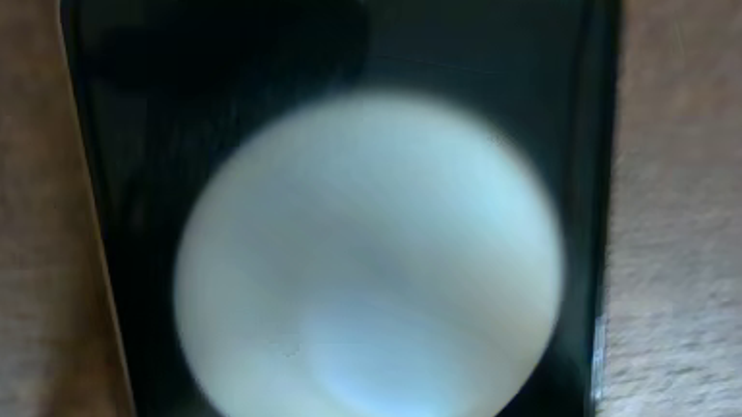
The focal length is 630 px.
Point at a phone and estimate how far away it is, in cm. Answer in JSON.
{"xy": [232, 27], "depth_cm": 8.3}
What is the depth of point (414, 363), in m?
0.099
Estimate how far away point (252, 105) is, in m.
0.085
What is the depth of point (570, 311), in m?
0.103
